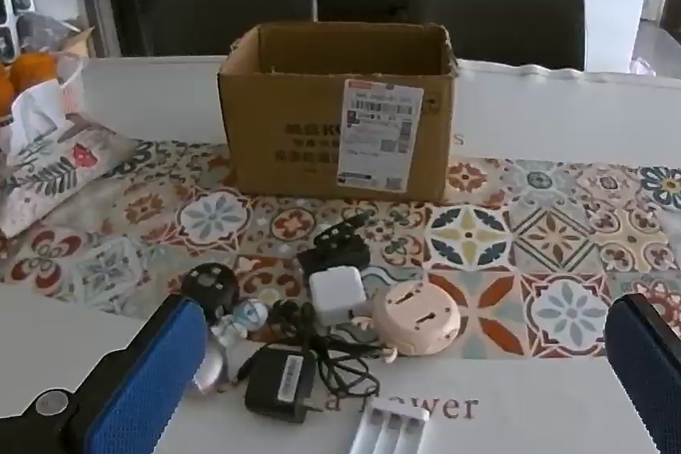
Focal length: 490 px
Query: Would you advise leaving a smaller empty area for the black adapter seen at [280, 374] than for the cardboard box seen at [289, 79] on a desk?
[A] no
[B] yes
Result: B
Query: Scanned at equal distance, which of the black adapter or the cardboard box seen at [289, 79] would fill more pixels of a time-of-flight sensor's image?
[A] the cardboard box
[B] the black adapter
Result: A
